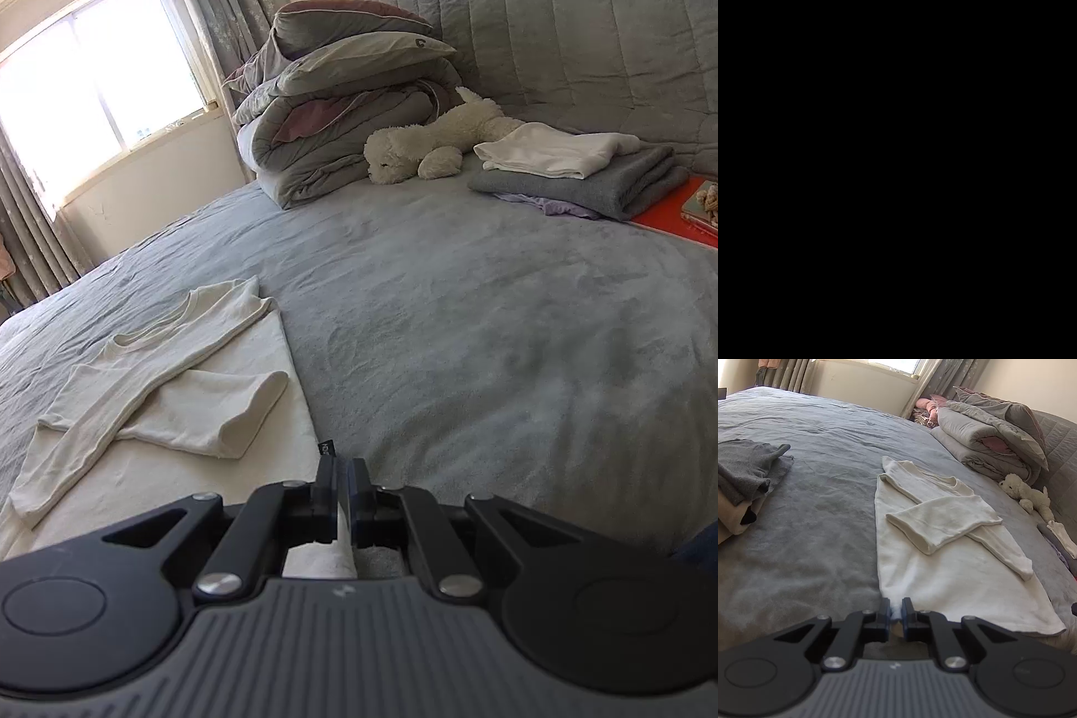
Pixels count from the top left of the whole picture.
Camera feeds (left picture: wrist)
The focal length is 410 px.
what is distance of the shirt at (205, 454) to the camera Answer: 26.7 cm
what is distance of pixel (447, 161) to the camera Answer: 64.1 cm
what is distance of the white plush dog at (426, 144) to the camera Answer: 66.7 cm
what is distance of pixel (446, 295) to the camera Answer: 34.9 cm
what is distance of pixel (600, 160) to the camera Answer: 36.8 cm
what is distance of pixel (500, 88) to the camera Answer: 72.3 cm
